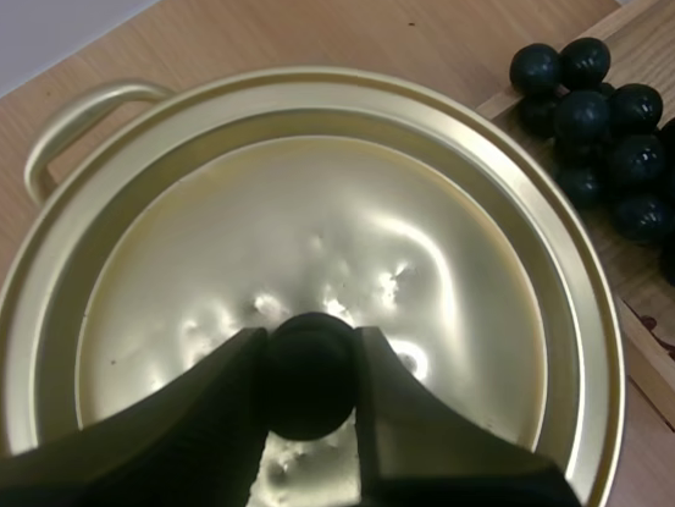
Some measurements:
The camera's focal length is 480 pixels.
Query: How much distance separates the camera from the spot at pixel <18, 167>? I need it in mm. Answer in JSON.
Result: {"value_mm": 229}
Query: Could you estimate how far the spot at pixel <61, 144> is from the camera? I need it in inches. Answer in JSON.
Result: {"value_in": 5.3}
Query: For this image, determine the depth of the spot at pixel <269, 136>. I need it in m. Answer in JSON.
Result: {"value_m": 0.151}
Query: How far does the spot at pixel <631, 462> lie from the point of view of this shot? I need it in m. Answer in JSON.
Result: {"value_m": 0.196}
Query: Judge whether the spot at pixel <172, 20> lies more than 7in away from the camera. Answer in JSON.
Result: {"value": true}
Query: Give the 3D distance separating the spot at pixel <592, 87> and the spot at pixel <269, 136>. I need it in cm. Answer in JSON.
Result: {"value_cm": 13.7}
